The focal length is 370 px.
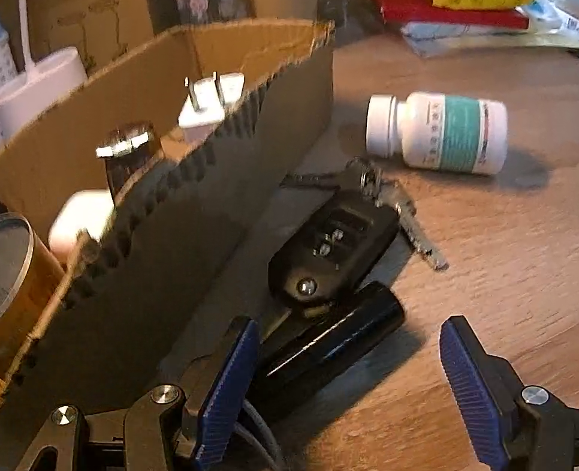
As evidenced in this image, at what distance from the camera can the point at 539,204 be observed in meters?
0.169

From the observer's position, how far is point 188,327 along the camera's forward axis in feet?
0.502

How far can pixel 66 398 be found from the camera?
0.292 feet

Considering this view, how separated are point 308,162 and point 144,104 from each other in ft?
0.407

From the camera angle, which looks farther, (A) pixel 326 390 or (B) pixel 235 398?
(A) pixel 326 390

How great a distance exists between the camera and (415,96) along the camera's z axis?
0.181m

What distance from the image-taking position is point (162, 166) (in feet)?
0.345

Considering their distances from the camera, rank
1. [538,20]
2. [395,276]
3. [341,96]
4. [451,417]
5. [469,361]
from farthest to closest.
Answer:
[538,20] > [341,96] > [395,276] > [451,417] > [469,361]

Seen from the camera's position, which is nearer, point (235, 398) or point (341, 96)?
point (235, 398)

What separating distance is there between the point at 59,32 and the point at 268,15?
20.1 centimetres

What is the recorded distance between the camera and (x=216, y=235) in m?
0.155

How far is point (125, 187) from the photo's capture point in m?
0.096

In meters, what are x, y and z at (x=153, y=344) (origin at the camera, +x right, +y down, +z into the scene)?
(-0.053, 0.042, 0.132)

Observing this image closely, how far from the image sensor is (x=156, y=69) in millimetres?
232

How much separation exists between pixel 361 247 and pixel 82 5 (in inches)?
12.41

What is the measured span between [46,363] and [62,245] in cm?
10.6

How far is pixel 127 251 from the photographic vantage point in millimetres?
103

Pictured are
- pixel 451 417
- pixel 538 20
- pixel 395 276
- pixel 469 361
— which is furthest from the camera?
pixel 538 20

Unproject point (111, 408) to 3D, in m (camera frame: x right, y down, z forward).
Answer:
(-0.067, 0.062, 0.113)

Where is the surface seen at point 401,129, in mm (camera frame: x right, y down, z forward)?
(58, -55, 181)

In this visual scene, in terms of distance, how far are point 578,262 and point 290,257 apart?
0.461ft

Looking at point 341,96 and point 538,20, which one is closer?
point 341,96

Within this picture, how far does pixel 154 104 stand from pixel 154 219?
0.165 m
